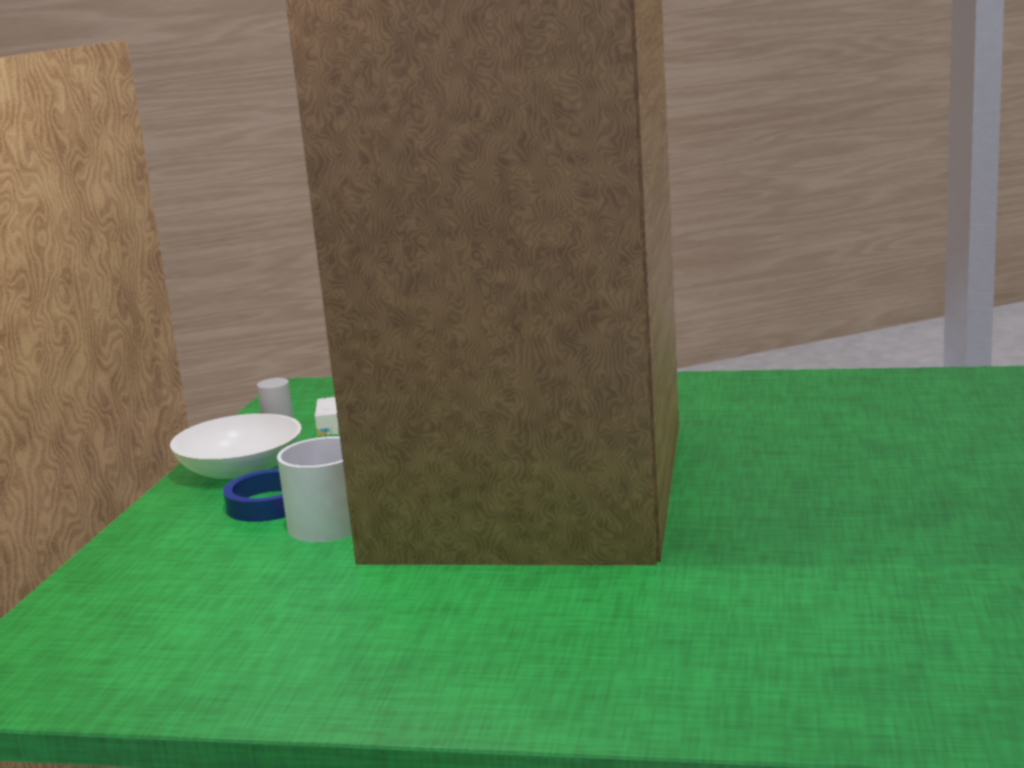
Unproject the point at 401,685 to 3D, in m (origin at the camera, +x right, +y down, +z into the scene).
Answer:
(-0.090, 0.246, 1.073)

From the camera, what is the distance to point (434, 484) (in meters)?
1.259

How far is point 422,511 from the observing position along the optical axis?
1270 mm

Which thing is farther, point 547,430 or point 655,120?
point 655,120

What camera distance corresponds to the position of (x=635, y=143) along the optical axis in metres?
1.127

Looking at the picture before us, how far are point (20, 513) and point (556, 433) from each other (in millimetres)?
720

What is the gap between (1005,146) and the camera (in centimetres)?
500.9

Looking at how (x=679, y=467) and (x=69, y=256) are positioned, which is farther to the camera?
(x=69, y=256)

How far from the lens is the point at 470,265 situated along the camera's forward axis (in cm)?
118.5

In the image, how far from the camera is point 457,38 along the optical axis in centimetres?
112.4

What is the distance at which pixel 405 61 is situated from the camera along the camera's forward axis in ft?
3.733

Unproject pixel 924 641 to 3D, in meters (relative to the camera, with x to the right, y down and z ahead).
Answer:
(0.338, 0.211, 1.076)

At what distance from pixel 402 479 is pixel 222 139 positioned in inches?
115.08

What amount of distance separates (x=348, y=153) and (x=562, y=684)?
1.634 ft

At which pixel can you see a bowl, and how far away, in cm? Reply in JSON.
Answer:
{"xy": [235, 443], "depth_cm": 163.4}

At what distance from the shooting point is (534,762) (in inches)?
38.12

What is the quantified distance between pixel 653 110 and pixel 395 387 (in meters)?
0.373
